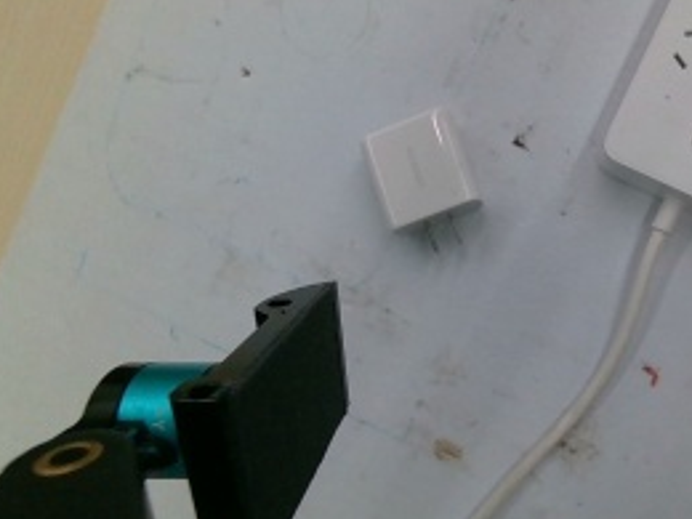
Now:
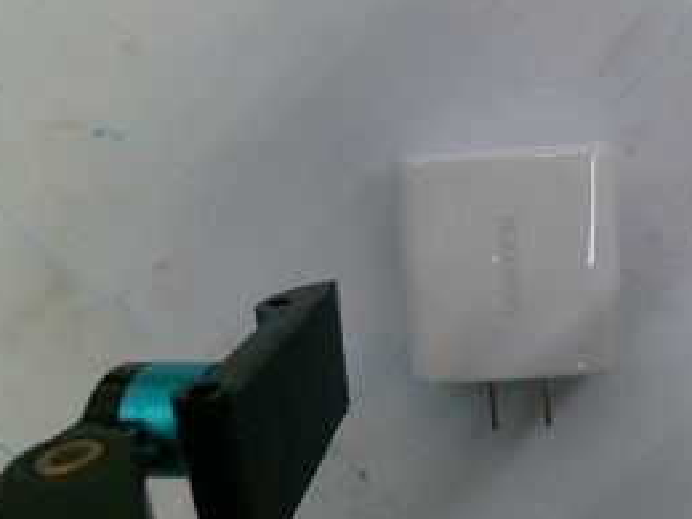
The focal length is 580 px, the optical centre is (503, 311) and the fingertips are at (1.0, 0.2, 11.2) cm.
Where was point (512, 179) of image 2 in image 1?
[405, 133]
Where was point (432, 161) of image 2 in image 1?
[374, 136]
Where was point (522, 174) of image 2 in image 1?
[409, 130]
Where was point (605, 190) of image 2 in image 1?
[443, 126]
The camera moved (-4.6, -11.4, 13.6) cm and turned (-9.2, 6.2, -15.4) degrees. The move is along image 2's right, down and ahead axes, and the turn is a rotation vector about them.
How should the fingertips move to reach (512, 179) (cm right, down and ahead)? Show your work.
Match in image 1: (405, 133)
Lens distortion: small
Without the rotation = (405, 133) rotated by (9.2, -6.2, 15.4) degrees = (400, -10)
Parallax in y = -10 − 179 = -189 px
Pixels from centre = -10 − 311 = -321 px
Depth = (focal length × move down − pixels from centre × move ahead) ÷ parallax = (580 × (-11.4) − (-321) × 13.6) ÷ (-189) = (-6612 − (-4365.6)) ÷ (-189) = -2246.4 ÷ (-189) = 11.9 cm
Right of the camera = (x − centre x) × depth ÷ focal length = (512 − 503) × 11.9 ÷ 580 = 0.2 cm
Down from the camera = (y − centre y) × depth ÷ focal length = (179 − 311) × 11.9 ÷ 580 = -2.7 cm
From the fingertips = (right, down, depth) − fingertips = (0.2, -2.7, 11.9) − (1.0, 0.2, 11.2) = (-0.8, -2.9, 0.7) cm
Between the fingers? no
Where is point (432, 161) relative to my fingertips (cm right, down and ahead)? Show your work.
Match in image 1: (374, 136)
Lens distortion: small
Without the rotation = (374, 136) rotated by (9.2, -6.2, 15.4) degrees = (365, -18)
Parallax in y = -18 − 161 = -179 px
Pixels from centre = -18 − 311 = -329 px
Depth = (focal length × move down − pixels from centre × move ahead) ÷ parallax = (580 × (-11.4) − (-329) × 13.6) ÷ (-179) = (-6612 − (-4474.4)) ÷ (-179) = -2137.6 ÷ (-179) = 11.9 cm
Right of the camera = (x − centre x) × depth ÷ focal length = (432 − 503) × 11.9 ÷ 580 = -1.5 cm
Down from the camera = (y − centre y) × depth ÷ focal length = (161 − 311) × 11.9 ÷ 580 = -3.1 cm
From the fingertips = (right, down, depth) − fingertips = (-1.5, -3.1, 11.9) − (1.0, 0.2, 11.2) = (-2.5, -3.3, 0.7) cm
Between the fingers? no
